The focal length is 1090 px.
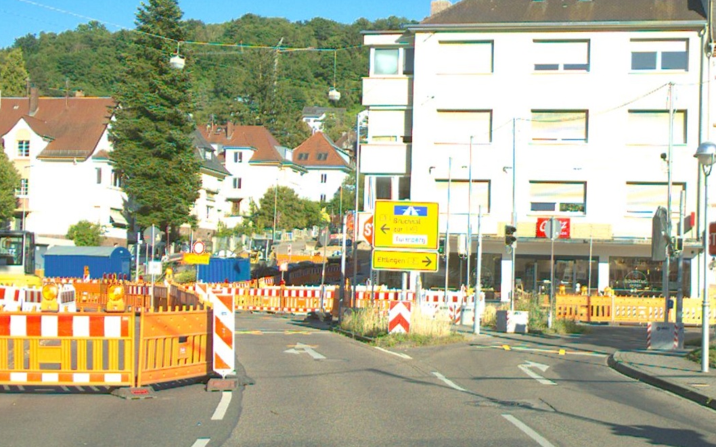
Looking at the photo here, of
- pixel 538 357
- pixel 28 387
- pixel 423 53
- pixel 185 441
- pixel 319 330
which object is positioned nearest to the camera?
pixel 185 441

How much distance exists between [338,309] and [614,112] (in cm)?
1734

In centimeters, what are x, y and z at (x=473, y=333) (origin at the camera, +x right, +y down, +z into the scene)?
(320, 291, 3011)

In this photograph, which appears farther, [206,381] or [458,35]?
[458,35]

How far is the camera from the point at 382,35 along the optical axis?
50489 mm

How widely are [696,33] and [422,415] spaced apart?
38066 mm

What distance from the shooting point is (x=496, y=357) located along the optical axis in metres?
22.1

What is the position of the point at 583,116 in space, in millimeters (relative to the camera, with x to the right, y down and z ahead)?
(9884, -4471, 47613)

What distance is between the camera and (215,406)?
1313 centimetres

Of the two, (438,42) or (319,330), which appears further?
(438,42)

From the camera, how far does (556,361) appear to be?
841 inches

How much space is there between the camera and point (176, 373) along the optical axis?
49.6ft

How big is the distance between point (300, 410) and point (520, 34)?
3772cm

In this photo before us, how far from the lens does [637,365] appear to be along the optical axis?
19217 mm

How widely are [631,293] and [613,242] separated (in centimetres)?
269

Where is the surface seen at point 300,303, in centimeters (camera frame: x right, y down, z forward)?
(-233, 311, 4485)

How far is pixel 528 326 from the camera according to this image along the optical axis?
104 feet

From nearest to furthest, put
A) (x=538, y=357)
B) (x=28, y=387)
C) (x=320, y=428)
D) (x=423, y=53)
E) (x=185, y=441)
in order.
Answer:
(x=185, y=441) < (x=320, y=428) < (x=28, y=387) < (x=538, y=357) < (x=423, y=53)

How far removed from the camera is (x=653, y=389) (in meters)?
15.8

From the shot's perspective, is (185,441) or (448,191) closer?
(185,441)

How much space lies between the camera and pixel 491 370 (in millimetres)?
19178

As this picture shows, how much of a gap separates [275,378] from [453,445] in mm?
7383

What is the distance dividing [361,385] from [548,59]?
1355 inches
